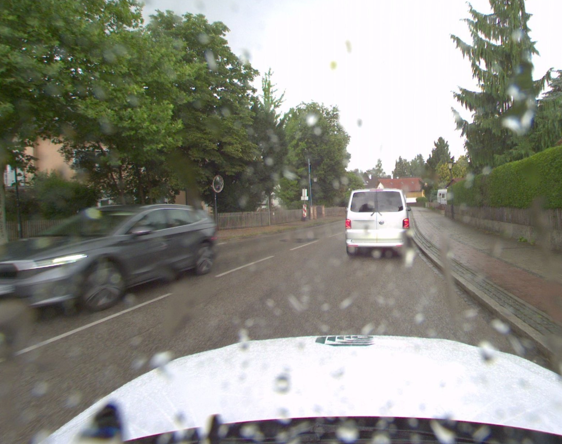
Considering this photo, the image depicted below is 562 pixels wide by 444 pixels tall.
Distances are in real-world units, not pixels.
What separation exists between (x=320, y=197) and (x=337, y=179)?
5807 millimetres

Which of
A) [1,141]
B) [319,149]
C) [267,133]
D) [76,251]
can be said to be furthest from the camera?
[319,149]

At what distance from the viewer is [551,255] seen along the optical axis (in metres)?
7.11

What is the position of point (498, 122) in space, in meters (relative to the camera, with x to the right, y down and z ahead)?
(9.43, -4.25, 13.74)

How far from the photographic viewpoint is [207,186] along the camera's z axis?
67.9ft

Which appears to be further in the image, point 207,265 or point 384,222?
point 384,222

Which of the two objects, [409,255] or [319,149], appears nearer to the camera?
[409,255]

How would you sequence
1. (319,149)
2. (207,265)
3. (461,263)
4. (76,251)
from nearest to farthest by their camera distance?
1. (76,251)
2. (461,263)
3. (207,265)
4. (319,149)

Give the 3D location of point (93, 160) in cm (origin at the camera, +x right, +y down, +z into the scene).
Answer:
(-841, -286, 1781)

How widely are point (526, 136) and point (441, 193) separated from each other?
3029cm

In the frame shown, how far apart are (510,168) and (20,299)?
12916 millimetres

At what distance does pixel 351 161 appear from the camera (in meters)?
52.7

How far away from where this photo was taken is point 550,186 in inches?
319

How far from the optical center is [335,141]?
4502 centimetres

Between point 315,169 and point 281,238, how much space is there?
1045 inches

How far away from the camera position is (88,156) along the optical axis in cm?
1909

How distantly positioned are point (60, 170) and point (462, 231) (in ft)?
83.7

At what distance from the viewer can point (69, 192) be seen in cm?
2029

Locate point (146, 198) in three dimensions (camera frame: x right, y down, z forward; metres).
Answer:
(-7.43, -1.39, 21.53)

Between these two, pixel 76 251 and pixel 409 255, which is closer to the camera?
pixel 76 251

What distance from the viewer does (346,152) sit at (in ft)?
159

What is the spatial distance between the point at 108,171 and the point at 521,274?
16679mm

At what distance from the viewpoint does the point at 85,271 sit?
5.96m
